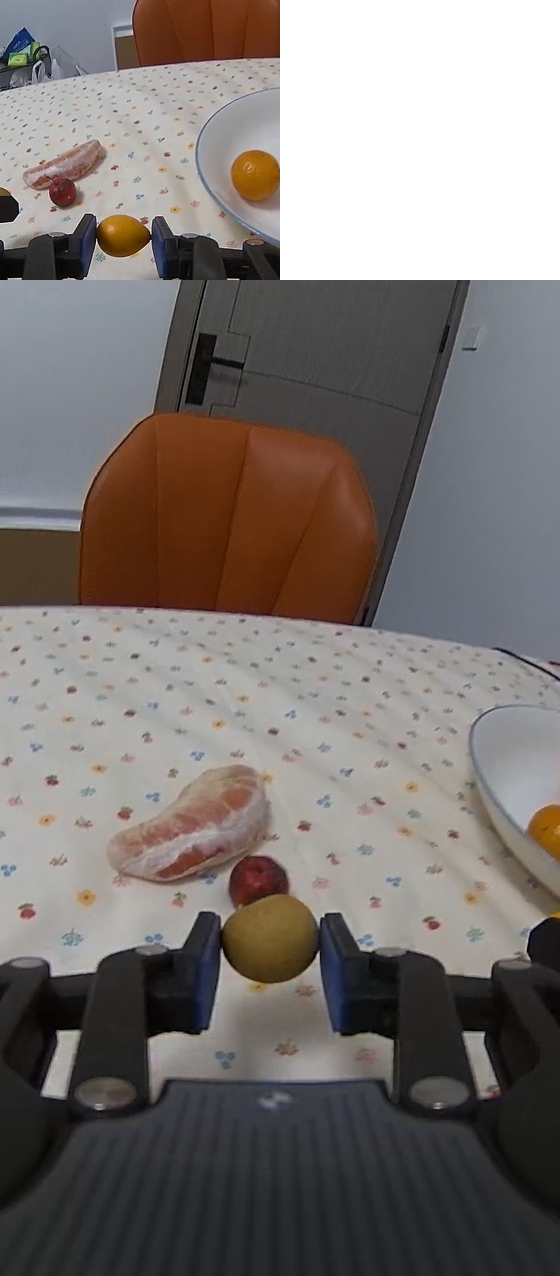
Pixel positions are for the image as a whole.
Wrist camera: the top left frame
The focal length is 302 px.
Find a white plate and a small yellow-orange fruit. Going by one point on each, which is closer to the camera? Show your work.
White plate: at (251, 109), depth ≈ 27.7 cm
Small yellow-orange fruit: at (122, 234), depth ≈ 12.8 cm
Depths: 12.8 < 27.7
Answer: small yellow-orange fruit
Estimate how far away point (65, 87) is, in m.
0.524
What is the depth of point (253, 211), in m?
0.206
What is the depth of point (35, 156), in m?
0.351
